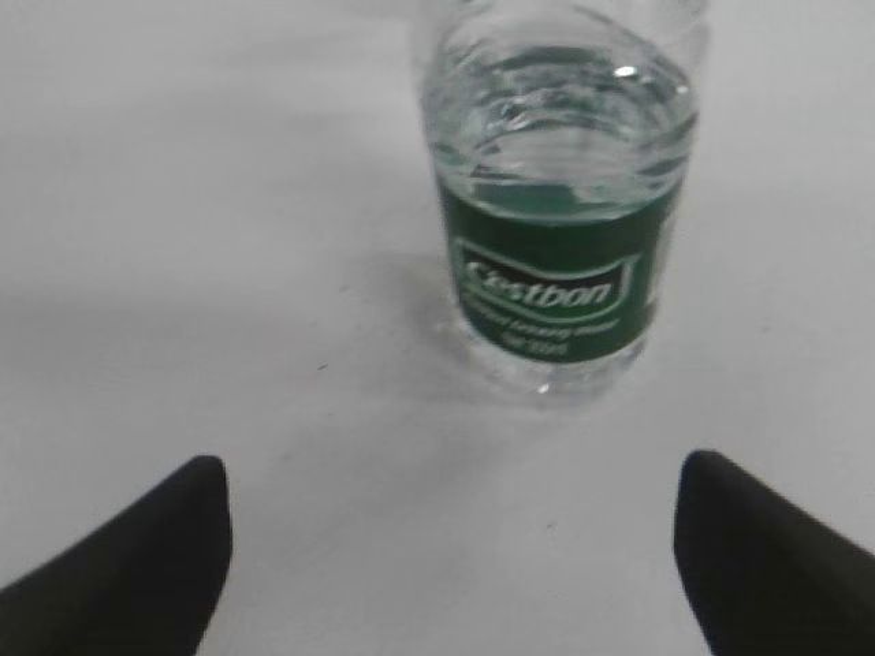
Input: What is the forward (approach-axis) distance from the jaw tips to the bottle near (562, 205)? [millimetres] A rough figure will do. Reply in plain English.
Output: Along where the gripper points, the separation between its tips and the bottle near (562, 205) is 67 mm.
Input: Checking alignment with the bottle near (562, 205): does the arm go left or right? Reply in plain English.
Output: To reach the bottle near (562, 205), the hand has to go right.
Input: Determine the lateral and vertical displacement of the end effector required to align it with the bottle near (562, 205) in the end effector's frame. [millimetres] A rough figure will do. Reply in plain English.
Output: The alignment correction needed for the bottle near (562, 205) in the gripper's frame is 28 mm right and 39 mm up.
